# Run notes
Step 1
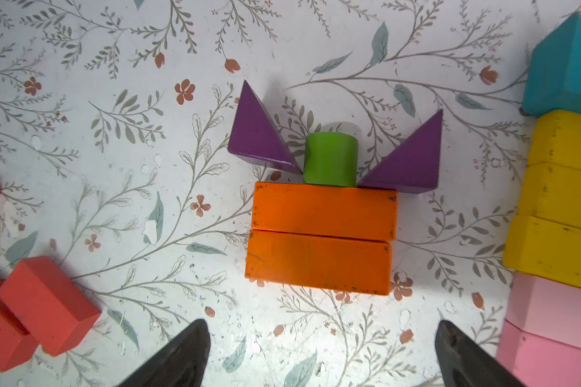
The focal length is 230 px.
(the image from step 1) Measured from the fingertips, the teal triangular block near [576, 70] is 17.5 centimetres away.
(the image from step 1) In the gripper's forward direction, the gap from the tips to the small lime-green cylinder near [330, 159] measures 7.6 centimetres.
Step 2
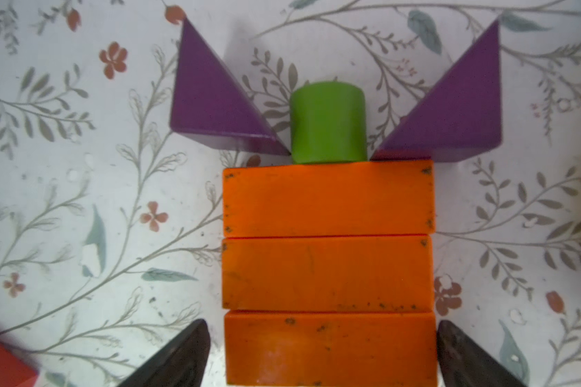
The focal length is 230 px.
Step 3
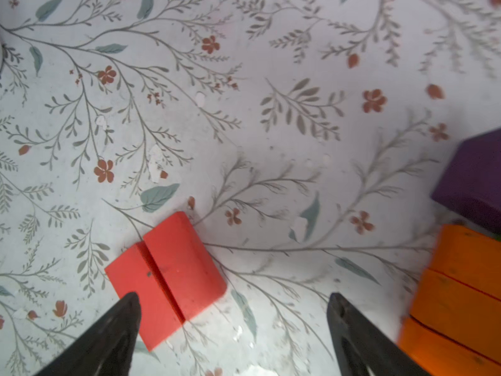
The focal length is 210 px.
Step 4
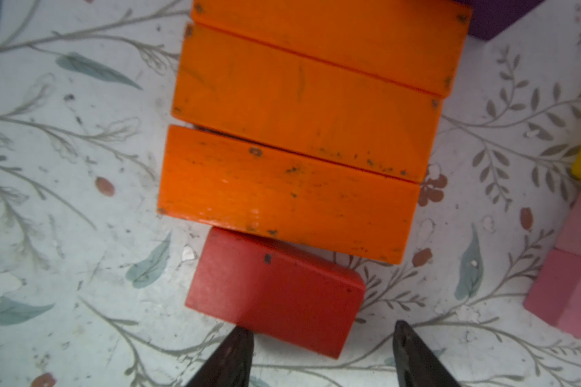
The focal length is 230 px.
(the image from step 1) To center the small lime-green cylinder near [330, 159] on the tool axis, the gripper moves 0.3 centimetres to the right and 4.6 centimetres up.
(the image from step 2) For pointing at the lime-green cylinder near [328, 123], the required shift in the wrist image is up.
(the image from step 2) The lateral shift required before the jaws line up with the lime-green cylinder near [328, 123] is 0.1 centimetres to the right.
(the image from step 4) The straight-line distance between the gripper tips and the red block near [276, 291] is 3.0 centimetres.
